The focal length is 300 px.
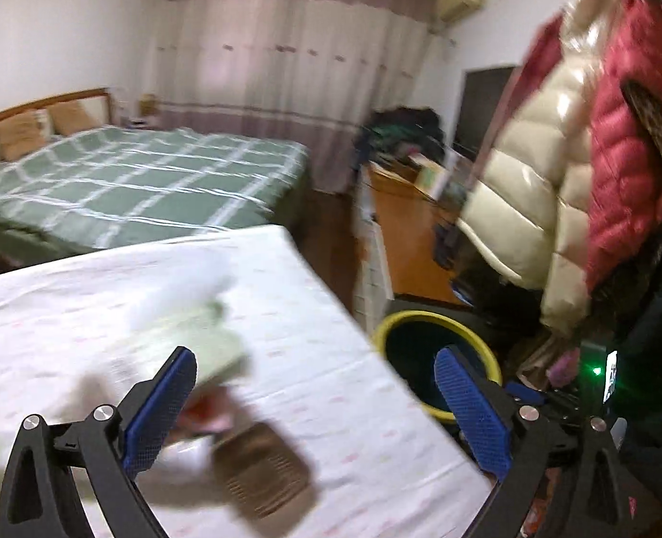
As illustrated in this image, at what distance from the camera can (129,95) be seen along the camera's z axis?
2237 millimetres

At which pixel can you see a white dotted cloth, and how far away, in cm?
[314,299], 41.9 cm

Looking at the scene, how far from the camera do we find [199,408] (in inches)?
8.15

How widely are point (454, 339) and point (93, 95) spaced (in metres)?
3.196

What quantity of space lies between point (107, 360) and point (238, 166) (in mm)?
1410

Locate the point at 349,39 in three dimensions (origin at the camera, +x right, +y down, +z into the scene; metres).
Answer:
(0.226, -2.221, 2.220)

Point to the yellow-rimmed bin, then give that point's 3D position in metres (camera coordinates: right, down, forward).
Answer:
(410, 332), at (0.150, 0.118, 0.530)

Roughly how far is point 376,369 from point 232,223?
0.701m

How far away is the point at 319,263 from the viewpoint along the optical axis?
1.981 m

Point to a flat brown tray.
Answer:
(266, 476)

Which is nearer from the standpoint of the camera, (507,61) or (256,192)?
(256,192)

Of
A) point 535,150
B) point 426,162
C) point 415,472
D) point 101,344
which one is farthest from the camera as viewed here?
point 426,162

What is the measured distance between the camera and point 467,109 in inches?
55.55

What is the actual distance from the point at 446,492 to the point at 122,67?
11.984 feet

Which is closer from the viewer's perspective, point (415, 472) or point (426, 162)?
point (415, 472)

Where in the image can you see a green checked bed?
[132,188]

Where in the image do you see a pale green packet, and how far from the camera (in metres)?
(204,337), 0.232 metres

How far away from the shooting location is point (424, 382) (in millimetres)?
548

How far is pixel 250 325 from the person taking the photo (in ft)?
1.159

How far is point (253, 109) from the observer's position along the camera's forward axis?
8.577 feet

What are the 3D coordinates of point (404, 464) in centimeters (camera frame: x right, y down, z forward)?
(7.6, 19.2, 23.8)

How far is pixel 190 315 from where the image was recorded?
0.245 meters
